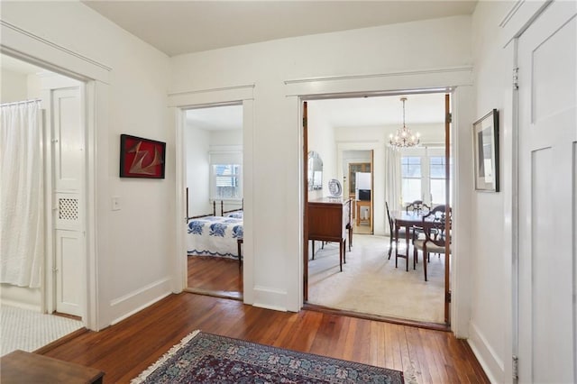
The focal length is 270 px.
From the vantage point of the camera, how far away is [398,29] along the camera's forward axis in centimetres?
239

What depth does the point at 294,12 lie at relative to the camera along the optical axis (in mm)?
2256

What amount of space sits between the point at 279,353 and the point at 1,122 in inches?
137

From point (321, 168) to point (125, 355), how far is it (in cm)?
411

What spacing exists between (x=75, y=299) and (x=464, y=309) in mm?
3468

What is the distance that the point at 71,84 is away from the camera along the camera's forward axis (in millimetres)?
2467

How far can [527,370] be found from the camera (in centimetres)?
139

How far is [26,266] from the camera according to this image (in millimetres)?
2637

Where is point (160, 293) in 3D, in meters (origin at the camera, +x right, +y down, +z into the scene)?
(-1.41, 1.12, 2.96)

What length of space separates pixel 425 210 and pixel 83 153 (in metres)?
6.14

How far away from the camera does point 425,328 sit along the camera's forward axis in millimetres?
2361

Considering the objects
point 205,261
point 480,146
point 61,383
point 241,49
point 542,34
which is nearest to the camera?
point 61,383

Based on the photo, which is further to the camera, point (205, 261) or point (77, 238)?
point (205, 261)

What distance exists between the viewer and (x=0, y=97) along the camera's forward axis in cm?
297

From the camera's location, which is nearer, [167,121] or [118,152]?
[118,152]

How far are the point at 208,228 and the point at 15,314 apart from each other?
2442mm

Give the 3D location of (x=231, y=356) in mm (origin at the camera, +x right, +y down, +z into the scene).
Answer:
(-418, 1202, 1963)

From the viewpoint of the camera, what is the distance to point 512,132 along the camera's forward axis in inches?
59.5

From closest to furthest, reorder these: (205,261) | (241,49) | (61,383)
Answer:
(61,383) → (241,49) → (205,261)

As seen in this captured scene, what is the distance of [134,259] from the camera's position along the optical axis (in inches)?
105

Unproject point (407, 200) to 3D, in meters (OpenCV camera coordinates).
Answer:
(2.92, 0.21, 6.61)

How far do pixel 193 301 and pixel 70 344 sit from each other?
104 centimetres

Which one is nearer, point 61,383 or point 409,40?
point 61,383
